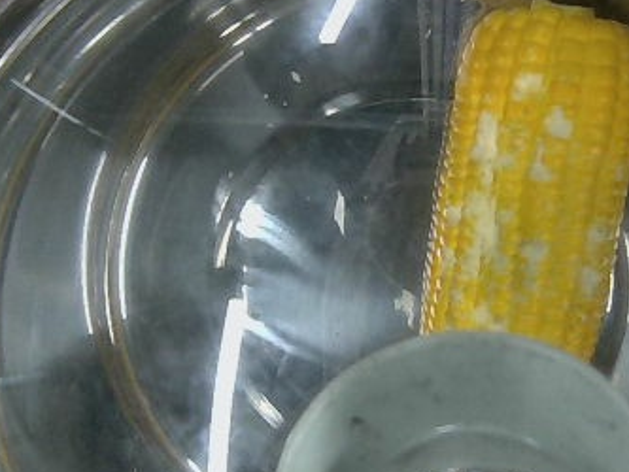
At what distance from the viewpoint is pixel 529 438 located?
0.15 meters

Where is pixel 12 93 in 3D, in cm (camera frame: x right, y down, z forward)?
(-6.4, -3.0, 19.4)

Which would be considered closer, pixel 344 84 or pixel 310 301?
pixel 344 84

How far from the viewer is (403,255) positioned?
286mm

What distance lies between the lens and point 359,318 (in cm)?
29.1

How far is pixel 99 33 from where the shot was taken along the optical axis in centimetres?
20.1

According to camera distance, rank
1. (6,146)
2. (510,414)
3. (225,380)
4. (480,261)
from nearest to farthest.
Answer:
1. (510,414)
2. (6,146)
3. (480,261)
4. (225,380)

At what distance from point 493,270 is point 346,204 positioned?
0.07 meters

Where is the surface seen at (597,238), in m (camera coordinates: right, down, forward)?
(0.073, 0.001, 0.220)

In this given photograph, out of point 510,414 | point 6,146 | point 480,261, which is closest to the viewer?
point 510,414

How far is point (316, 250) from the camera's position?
0.29 meters

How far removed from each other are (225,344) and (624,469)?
0.16 meters

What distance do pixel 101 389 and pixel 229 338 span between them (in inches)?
1.82

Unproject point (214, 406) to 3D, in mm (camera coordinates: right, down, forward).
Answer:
(-32, 55, 285)

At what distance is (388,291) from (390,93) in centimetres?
6.5

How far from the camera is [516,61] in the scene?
0.699 ft

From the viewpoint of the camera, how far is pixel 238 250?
0.29 m

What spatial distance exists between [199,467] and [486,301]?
0.11m

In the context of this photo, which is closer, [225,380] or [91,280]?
[91,280]

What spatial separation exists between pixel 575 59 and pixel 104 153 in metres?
0.13

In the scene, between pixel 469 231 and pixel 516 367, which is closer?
pixel 516 367

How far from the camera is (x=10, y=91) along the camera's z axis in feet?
0.64

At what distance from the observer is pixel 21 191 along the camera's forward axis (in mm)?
216
